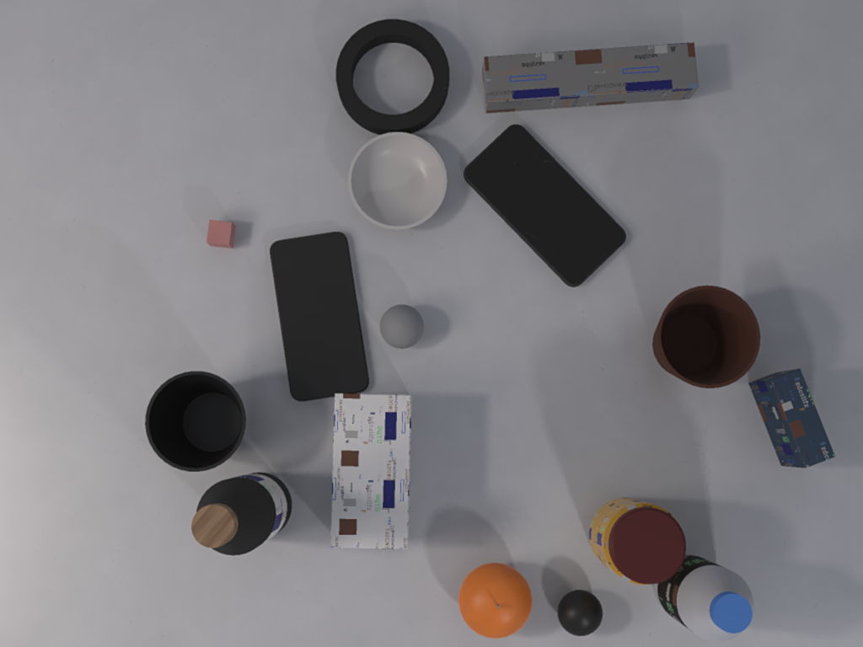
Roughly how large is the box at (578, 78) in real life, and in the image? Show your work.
Actual size ≈ 19.5 cm
Edge pixels: (483, 85), (696, 70)
Size in pixels = √((696 - 483)² + (85 - 70)²) = 214 px
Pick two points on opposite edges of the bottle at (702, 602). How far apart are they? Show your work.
Actual size ≈ 5.7 cm
Edge pixels: (685, 626), (727, 570)
Size in pixels = √((727 - 685)² + (626 - 570)²) = 70 px
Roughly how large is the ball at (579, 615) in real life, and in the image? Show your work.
Actual size ≈ 3.8 cm
Edge pixels: (579, 590), (579, 635)
Size in pixels = 635 - 590 = 45 px
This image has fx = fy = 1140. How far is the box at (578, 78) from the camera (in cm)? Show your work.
Depth = focal length × actual size / size in pixels = 1140 × 19.5 / 214 = 103.9 cm
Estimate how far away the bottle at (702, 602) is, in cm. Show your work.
Depth = focal length × actual size / size in pixels = 1140 × 5.7 / 70 = 92.8 cm
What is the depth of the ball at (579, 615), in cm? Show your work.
Depth = focal length × actual size / size in pixels = 1140 × 3.8 / 45 = 96.3 cm
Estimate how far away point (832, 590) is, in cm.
102.8
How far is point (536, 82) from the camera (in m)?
1.032
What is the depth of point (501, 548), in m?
1.029
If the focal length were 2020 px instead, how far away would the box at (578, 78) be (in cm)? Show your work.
Depth = focal length × actual size / size in pixels = 2020 × 19.5 / 214 = 184.1 cm
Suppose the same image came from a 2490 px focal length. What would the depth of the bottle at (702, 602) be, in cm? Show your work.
Depth = focal length × actual size / size in pixels = 2490 × 5.7 / 70 = 202.8 cm
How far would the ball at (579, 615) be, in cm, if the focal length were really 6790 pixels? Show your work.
Depth = focal length × actual size / size in pixels = 6790 × 3.8 / 45 = 573.4 cm
